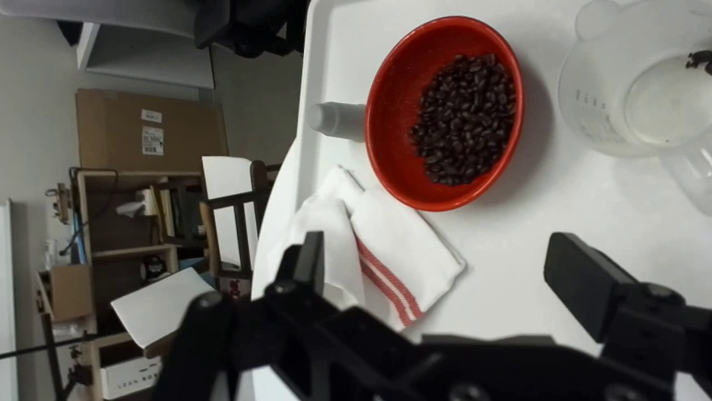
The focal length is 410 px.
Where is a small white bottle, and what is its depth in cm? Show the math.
Location: (335, 118)
Edges: (334, 136), (337, 102)
Span in the image = sqrt((337 - 334)**2 + (136 - 102)**2) = 34 px
Real span ~ 3.8 cm
Distance from the camera = focal length * real span / span in the image = 410 * 3.8 / 34 = 45.8 cm
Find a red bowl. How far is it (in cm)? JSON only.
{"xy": [448, 37], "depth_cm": 36.0}
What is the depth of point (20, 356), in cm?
182.5
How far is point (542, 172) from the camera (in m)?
0.34
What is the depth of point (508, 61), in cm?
32.3
